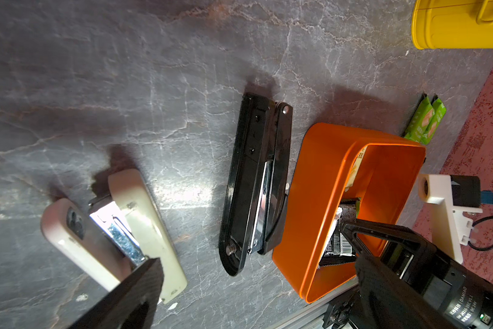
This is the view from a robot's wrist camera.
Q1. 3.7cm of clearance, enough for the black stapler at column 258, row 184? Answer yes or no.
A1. no

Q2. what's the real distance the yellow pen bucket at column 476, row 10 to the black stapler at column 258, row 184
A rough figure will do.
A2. 28cm

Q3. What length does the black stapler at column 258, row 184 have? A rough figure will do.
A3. 13cm

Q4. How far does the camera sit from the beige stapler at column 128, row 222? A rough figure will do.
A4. 12cm

